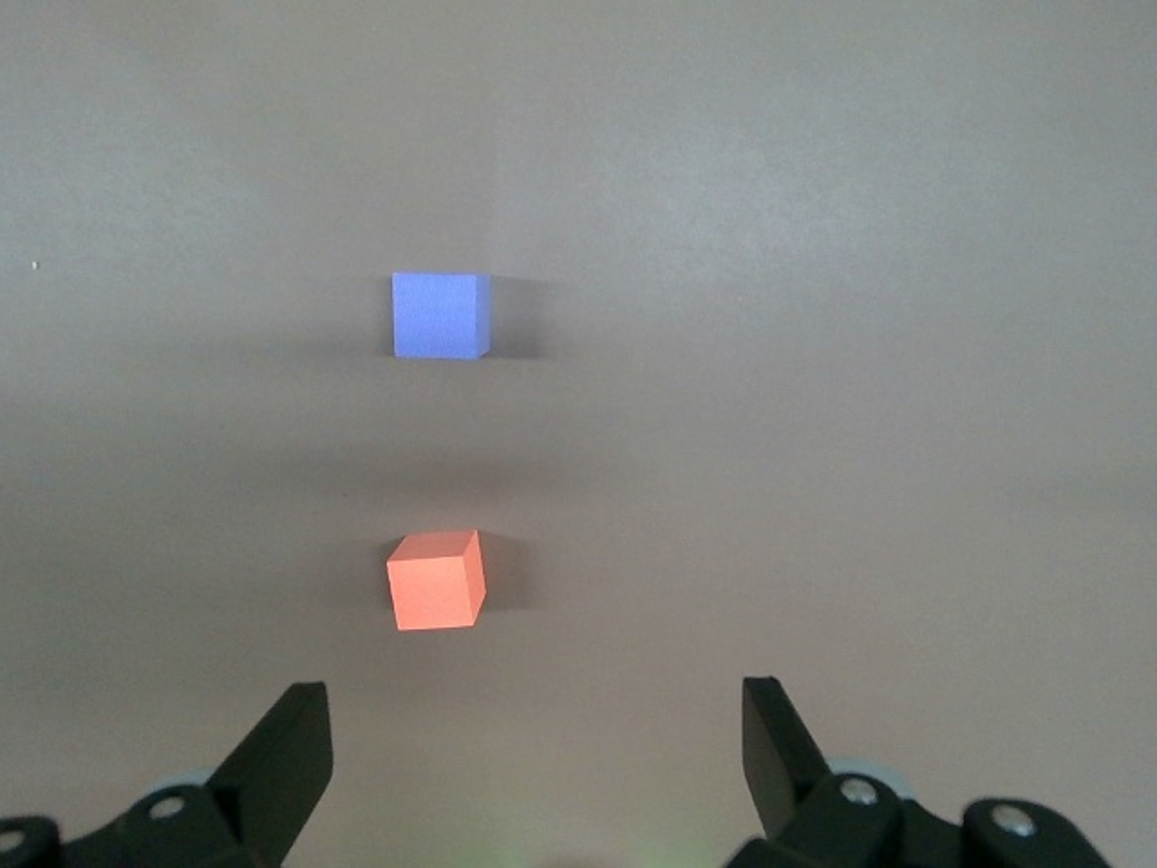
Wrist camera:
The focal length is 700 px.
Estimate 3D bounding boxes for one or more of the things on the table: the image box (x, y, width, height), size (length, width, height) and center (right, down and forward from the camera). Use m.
orange cube: [387, 530, 99, 101], [0.068, 0.068, 0.059], [-0.112, 0.114, 0.579] m

